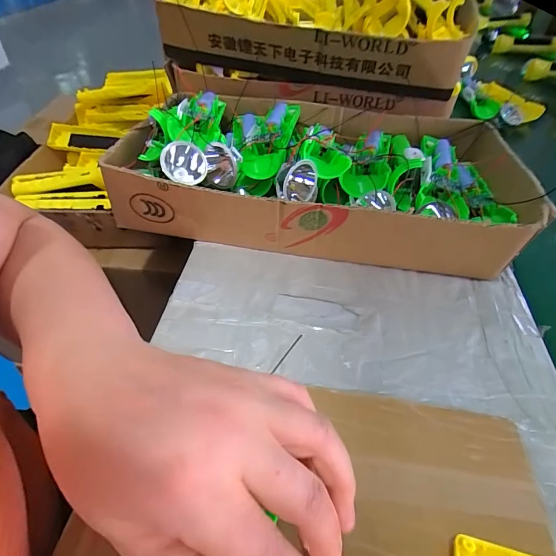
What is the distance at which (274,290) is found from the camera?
34.5 centimetres

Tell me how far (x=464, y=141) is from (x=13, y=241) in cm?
49.1

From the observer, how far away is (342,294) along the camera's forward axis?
0.35 metres

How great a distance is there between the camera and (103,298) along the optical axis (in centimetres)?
24.4

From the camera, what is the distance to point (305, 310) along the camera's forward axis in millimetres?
331

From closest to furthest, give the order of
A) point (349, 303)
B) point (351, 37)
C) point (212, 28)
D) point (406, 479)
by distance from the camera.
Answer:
point (406, 479) → point (349, 303) → point (351, 37) → point (212, 28)

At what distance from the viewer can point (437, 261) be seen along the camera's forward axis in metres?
0.35

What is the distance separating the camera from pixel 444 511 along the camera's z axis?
0.22 m

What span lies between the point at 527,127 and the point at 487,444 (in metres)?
0.67

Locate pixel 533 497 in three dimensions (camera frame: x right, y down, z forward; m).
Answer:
(0.162, 0.139, 0.231)

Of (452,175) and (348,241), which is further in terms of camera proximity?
(452,175)

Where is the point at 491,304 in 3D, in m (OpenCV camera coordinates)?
(0.205, 0.025, 0.350)

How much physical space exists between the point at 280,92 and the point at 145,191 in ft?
0.90

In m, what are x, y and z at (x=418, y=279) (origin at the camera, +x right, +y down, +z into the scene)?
(0.143, 0.001, 0.369)

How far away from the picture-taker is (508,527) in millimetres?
218

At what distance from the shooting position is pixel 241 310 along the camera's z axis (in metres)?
0.33

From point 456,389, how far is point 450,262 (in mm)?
124

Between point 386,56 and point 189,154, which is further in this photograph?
point 386,56

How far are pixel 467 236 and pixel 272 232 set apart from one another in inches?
6.93

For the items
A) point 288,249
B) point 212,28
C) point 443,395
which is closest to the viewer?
point 443,395

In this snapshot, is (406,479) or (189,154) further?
(189,154)

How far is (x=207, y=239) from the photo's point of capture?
1.252 feet

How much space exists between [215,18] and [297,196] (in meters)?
0.29
